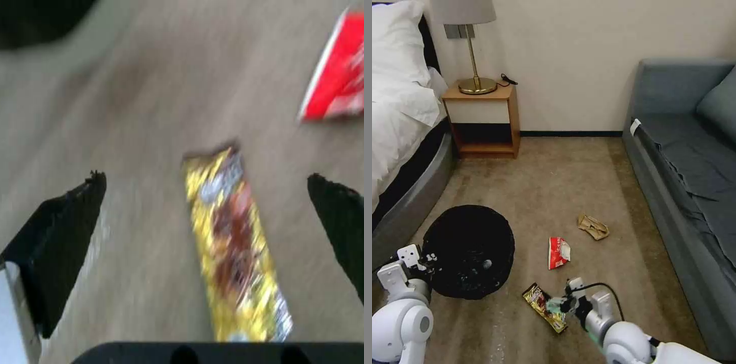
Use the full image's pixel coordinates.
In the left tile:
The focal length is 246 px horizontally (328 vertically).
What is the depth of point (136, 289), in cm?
28.4
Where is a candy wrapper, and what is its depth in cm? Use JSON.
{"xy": [235, 242], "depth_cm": 26.9}
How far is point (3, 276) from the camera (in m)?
0.066
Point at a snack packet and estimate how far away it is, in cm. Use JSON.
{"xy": [353, 86], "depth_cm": 30.2}
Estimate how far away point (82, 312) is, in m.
0.288
